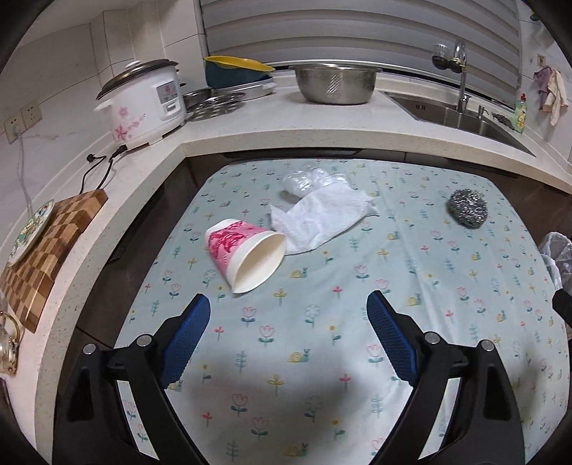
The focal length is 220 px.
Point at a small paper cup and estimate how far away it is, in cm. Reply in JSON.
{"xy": [247, 252], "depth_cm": 21.7}
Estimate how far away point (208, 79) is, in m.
0.619
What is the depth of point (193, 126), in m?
0.521
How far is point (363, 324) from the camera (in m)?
0.199
